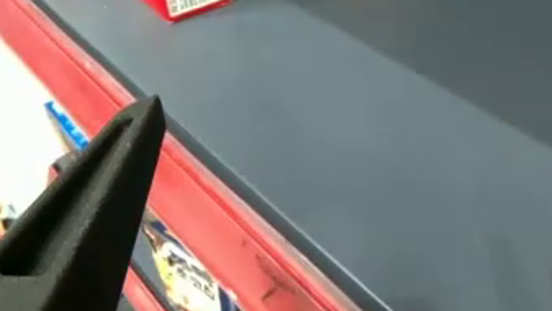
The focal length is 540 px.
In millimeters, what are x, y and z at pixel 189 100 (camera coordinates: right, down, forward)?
(-50, -33, 328)

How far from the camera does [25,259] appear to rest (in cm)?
8.9

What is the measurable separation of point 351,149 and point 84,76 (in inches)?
7.44

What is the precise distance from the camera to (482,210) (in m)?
0.261

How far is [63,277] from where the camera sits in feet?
0.269

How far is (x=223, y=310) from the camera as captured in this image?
597 mm

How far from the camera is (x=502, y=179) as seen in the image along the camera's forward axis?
0.273 metres

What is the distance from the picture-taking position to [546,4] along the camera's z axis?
373 mm

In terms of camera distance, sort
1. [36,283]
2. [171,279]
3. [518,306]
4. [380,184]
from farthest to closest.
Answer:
[171,279]
[380,184]
[518,306]
[36,283]

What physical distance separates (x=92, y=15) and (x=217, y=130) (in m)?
0.157

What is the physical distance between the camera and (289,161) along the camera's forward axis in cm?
29.1

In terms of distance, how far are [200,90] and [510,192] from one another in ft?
0.614

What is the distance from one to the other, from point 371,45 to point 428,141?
92 mm

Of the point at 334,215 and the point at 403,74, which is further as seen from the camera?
the point at 403,74

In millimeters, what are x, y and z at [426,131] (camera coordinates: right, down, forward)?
(86, -14, 298)

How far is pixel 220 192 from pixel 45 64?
0.683ft

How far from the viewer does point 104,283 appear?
0.096 metres

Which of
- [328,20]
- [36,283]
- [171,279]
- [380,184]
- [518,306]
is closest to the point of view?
[36,283]

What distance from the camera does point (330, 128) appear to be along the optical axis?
0.306 meters

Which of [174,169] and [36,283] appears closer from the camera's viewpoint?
[36,283]

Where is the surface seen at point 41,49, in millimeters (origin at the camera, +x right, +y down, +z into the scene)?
(-167, -77, 409)

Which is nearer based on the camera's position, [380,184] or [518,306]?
[518,306]
